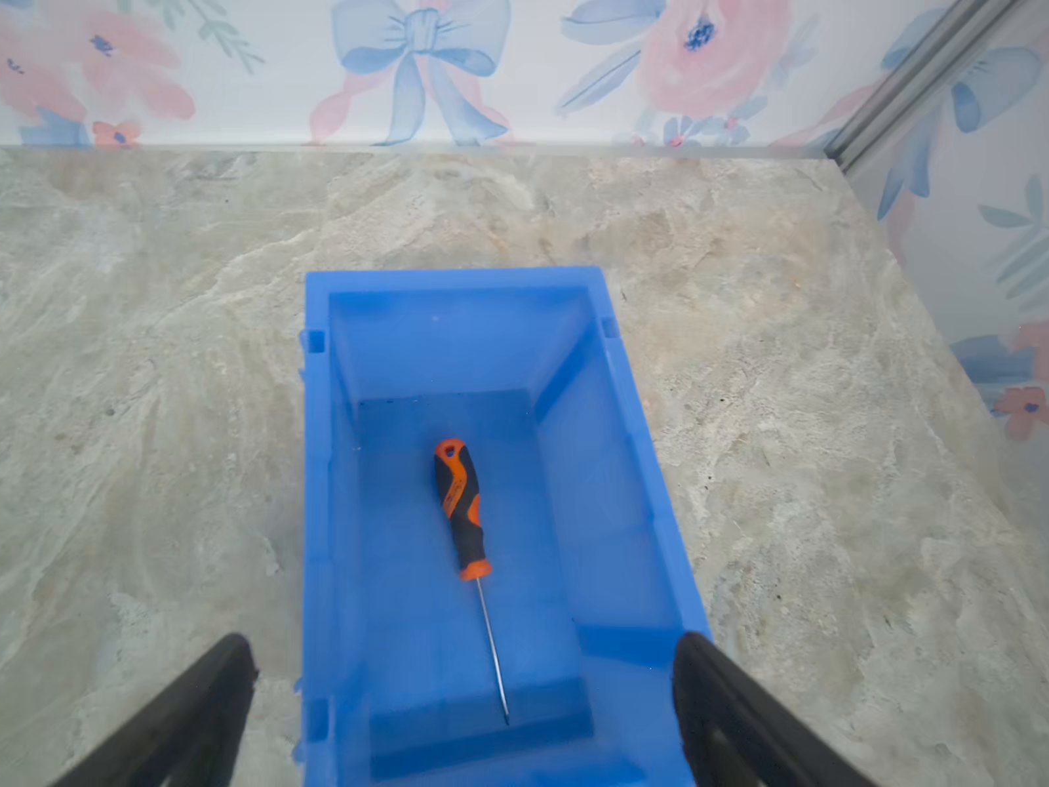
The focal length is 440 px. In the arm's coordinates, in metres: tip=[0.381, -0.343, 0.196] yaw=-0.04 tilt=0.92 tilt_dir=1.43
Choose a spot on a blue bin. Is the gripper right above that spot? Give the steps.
Blue bin: pixel (600, 477)
Spot straight below the gripper: (420, 641)
Error right in the picture ≈ 0.086 m
Error up in the picture ≈ 0.071 m
Picture right, in the arm's axes = (cos(yaw), sin(yaw)) = (cos(-0.04), sin(-0.04)) = (0.999, -0.040)
Picture up, in the arm's axes = (-sin(yaw), cos(yaw)) = (0.040, 0.999)
Move = error right × picture right + error up × picture up = 0.086 × (0.999, -0.040) + 0.071 × (0.040, 0.999) = (0.089, 0.067) m
Target = tip + move = (0.381, -0.343) + (0.089, 0.067) = (0.470, -0.276) m
Length of the move = √(0.089² + 0.067²) = 0.111 m
Lined up (within 0.02 m)? 0.111 ≥ 0.02, so no
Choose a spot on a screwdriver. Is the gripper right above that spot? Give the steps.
Screwdriver: pixel (461, 504)
Spot straight below the gripper: (420, 641)
Error right in the picture ≈ 0.020 m
Error up in the picture ≈ 0.069 m
Picture right, in the arm's axes = (cos(yaw), sin(yaw)) = (cos(-0.04), sin(-0.04)) = (0.999, -0.040)
Picture up, in the arm's axes = (-sin(yaw), cos(yaw)) = (0.040, 0.999)
Move = error right × picture right + error up × picture up = 0.020 × (0.999, -0.040) + 0.069 × (0.040, 0.999) = (0.023, 0.068) m
Target = tip + move = (0.381, -0.343) + (0.023, 0.068) = (0.404, -0.275) m
Length of the move = √(0.023² + 0.068²) = 0.072 m
Lined up (within 0.02 m)? 0.072 ≥ 0.02, so no
